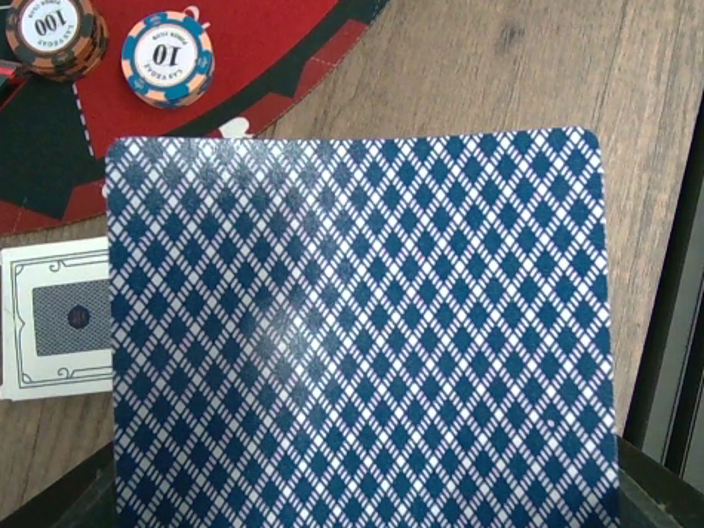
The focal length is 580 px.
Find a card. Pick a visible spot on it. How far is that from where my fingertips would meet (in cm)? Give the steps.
Where the fingertips would meet: at (368, 448), depth ≈ 9.5 cm
Card: at (57, 316), depth ≈ 24.1 cm
Forward = object depth - fingertip depth = 24.1 - 9.5 = 14.6 cm
Right of the fingertips ≈ -12.9 cm
Down from the fingertips ≈ -0.1 cm
Distance = √(forward² + right² + down²) = √(14.6² + (-12.9)² + (-0.1)²) = 19.5 cm
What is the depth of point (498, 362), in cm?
6.9
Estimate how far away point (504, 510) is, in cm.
6.8
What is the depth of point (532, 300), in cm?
7.0
